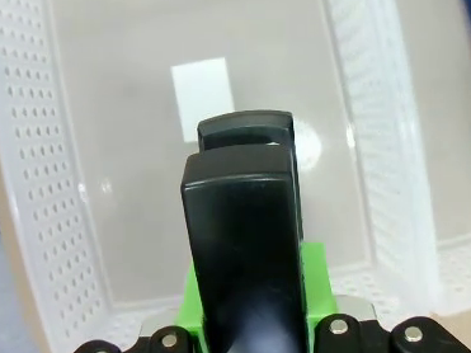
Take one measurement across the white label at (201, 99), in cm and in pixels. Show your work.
True size ≈ 3.4 cm
Opposite edges: (178, 104), (231, 95)
Size in pixels = √((231 - 178)² + (104 - 95)²) = 54 px
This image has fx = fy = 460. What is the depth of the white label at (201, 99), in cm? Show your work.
Distance from the camera = focal length · true size / size in pixels = 460 · 3.4 / 54 = 29.0 cm
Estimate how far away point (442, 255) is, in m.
0.282
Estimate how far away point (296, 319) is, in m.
0.112
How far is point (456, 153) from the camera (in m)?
0.289
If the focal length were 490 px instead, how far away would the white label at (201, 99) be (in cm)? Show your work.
Distance from the camera = focal length · true size / size in pixels = 490 · 3.4 / 54 = 30.9 cm
